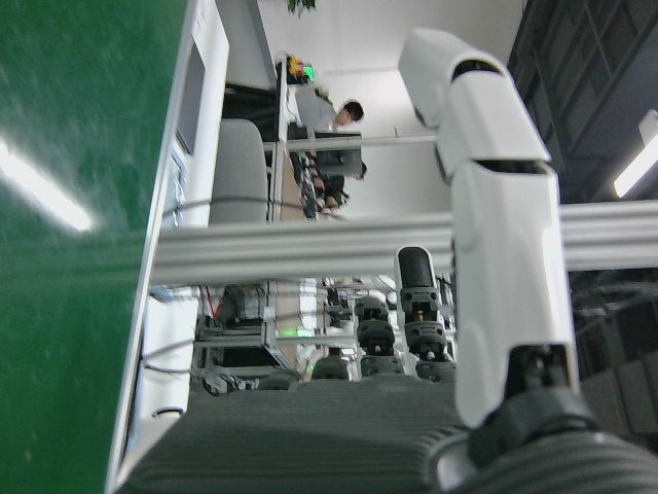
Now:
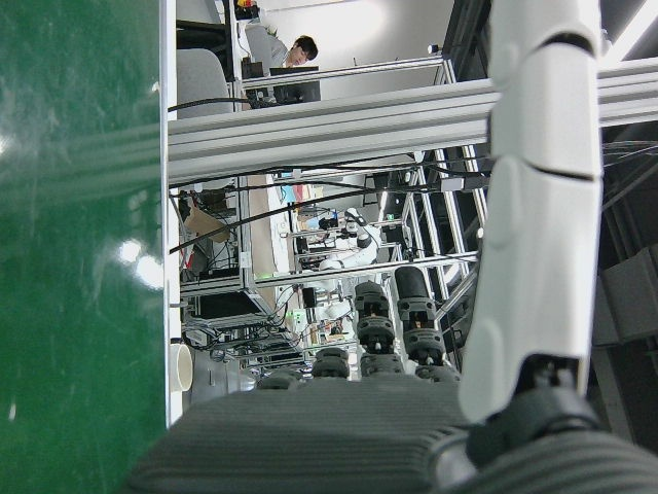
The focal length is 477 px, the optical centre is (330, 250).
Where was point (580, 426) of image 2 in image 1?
on the gripper
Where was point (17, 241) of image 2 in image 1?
out of view
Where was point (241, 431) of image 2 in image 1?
on the gripper
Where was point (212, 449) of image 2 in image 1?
on the gripper
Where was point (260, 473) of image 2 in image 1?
on the gripper
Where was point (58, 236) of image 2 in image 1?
out of view
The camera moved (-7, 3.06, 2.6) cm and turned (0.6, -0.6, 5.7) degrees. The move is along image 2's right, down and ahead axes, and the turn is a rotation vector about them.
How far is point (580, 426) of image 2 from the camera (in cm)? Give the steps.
Match in image 1: it moves with the camera, so can't triangulate
Depth: about 6.1 cm
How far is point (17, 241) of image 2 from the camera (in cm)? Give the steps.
Match in image 1: out of view, so can't triangulate
Depth: about 17.4 cm
